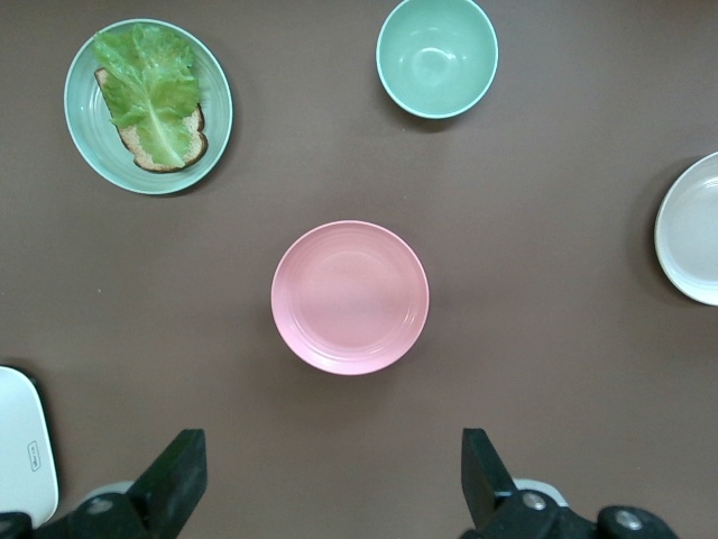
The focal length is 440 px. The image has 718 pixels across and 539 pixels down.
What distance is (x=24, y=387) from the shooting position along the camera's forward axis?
22.17 inches

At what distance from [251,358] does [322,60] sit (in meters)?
0.392

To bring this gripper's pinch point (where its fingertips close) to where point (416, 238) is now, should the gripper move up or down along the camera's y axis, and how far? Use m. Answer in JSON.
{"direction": "up", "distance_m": 0.108}

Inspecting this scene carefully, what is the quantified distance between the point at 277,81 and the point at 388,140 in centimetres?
15.5

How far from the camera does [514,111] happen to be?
0.536 meters

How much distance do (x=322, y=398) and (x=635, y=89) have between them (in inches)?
22.01

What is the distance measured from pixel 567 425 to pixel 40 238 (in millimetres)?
744

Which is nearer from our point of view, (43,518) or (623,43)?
(623,43)

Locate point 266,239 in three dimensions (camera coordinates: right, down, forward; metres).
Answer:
(-0.124, -0.045, 0.561)

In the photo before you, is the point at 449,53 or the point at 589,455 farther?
the point at 589,455

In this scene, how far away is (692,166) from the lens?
51.6cm

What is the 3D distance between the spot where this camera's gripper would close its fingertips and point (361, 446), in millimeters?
469

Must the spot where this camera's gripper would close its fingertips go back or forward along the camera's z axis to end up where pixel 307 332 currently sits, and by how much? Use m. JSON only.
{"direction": "forward", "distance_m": 0.411}

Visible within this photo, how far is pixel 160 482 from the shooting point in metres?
0.118

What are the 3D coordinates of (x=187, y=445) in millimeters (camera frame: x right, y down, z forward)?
(-55, 54, 137)

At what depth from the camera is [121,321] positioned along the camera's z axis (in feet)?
1.891

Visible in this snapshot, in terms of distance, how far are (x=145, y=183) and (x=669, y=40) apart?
2.188 feet

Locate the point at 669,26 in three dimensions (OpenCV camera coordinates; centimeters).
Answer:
(36.9, -29.9, 52.1)

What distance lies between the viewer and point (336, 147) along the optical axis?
54.4cm

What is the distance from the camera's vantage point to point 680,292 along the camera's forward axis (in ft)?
1.855

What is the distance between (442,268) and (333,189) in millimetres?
173

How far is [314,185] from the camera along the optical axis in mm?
551

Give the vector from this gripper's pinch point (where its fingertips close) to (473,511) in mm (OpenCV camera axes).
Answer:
(44, 10, -32)

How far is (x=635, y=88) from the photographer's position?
0.530 meters
